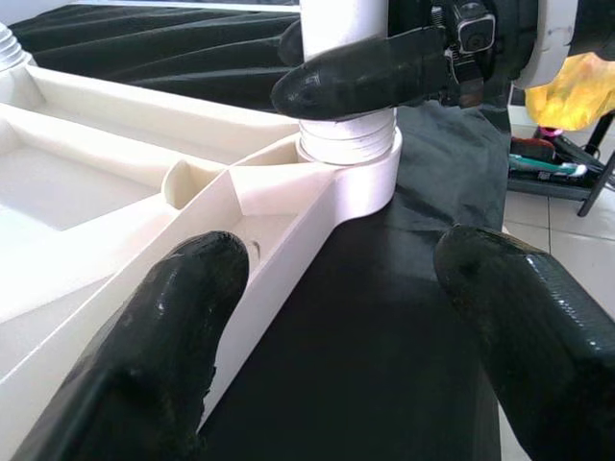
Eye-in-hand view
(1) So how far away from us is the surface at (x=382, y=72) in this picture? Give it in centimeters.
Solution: 15.1 cm.
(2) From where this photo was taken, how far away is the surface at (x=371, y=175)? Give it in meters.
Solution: 0.212 m.
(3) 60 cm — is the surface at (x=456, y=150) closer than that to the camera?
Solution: Yep.
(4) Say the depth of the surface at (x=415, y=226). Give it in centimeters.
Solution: 21.8 cm.
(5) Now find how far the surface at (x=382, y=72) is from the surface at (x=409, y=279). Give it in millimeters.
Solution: 97 mm.
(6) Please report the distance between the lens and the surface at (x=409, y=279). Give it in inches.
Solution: 7.6 in.
